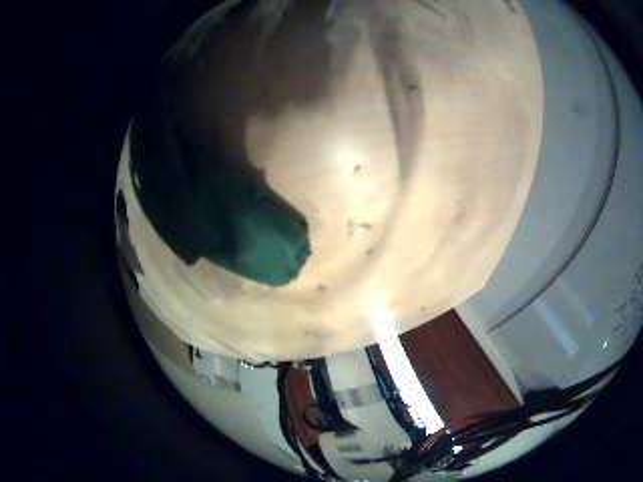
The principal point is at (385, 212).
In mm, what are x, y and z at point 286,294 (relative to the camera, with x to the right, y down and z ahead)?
(-70, 57, 85)

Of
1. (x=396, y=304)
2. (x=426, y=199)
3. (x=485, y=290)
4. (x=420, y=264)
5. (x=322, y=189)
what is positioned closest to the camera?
(x=322, y=189)

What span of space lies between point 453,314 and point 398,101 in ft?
4.968

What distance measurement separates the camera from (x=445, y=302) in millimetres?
207

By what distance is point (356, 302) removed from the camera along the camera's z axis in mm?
116

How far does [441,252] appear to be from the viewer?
11.9 cm

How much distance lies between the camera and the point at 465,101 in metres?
0.061

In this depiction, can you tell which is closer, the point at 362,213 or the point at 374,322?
the point at 362,213

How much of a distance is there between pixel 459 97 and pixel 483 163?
0.154ft

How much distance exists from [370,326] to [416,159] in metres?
0.191

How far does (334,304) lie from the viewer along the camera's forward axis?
108mm

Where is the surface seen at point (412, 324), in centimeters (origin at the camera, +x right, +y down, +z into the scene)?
(4.5, 18.9, 21.5)

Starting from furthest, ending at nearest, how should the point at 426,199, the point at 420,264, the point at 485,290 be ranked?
the point at 485,290 → the point at 420,264 → the point at 426,199

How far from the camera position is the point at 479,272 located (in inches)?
7.63

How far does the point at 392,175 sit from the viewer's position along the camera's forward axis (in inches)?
2.74

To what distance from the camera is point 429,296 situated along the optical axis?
0.537ft

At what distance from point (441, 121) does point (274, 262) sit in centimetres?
9.3

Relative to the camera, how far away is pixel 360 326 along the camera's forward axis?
0.149 meters

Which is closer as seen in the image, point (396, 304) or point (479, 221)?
point (479, 221)

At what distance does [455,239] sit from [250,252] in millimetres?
131

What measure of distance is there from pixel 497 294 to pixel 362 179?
1167 millimetres

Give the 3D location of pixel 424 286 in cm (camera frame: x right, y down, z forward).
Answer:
(4.0, 7.6, 14.3)

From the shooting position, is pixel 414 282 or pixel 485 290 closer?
pixel 414 282
